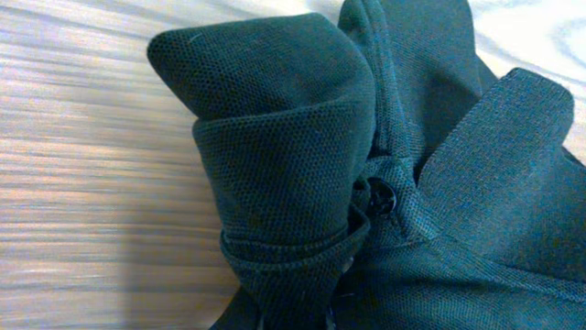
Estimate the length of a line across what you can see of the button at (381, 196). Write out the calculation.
Physical span ≈ 1.3 cm
Edges: (380, 216), (382, 179)
Span in pixels = √((382 − 380)² + (216 − 179)²) = 37 px
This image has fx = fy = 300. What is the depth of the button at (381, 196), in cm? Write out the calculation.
Distance = focal length × physical span / span in pixels = 300 × 1.3 / 37 = 10.5 cm
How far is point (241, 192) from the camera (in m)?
0.067
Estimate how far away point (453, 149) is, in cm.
11.1
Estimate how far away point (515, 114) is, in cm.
11.8
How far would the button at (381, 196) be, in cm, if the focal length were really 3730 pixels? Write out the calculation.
Distance = focal length × physical span / span in pixels = 3730 × 1.3 / 37 = 131.1 cm
